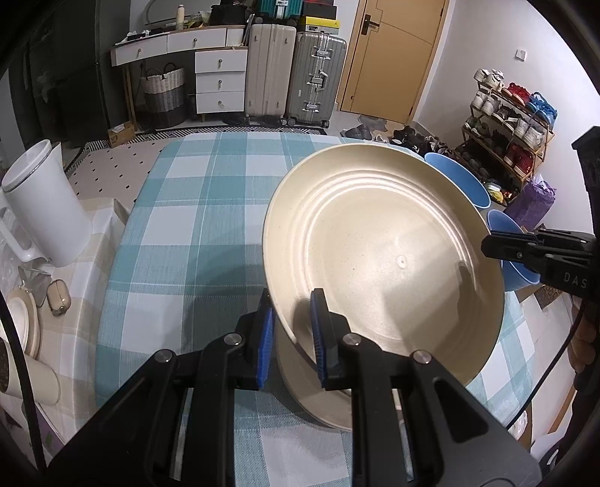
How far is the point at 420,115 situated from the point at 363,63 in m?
1.025

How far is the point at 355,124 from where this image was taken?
77.88 inches

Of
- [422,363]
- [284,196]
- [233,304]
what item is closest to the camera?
[422,363]

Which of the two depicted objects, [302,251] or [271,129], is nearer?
[302,251]

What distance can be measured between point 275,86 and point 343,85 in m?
0.945

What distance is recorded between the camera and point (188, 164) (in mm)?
420

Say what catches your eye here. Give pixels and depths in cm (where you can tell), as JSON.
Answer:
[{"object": "white jug", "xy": [41, 209]}, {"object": "wooden door", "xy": [394, 56], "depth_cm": 169.4}, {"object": "teal checked tablecloth", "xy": [195, 232], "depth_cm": 31.5}, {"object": "woven basket", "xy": [165, 93], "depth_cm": 129.6}, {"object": "shoe rack", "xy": [514, 123]}]

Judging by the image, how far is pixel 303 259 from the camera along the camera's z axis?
0.498 feet

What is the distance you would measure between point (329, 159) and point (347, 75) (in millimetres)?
2367

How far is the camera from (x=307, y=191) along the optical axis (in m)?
0.165

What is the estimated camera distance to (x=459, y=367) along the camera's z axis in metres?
0.116

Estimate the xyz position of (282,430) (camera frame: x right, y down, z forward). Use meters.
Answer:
(-0.011, 0.197, 0.167)

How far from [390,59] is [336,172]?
2.544 m

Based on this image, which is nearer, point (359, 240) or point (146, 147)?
point (359, 240)

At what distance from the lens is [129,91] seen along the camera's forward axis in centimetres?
127.8

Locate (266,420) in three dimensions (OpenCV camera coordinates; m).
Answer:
(-0.027, 0.188, 0.173)

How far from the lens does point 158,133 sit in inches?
57.41

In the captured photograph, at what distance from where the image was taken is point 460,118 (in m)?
1.665
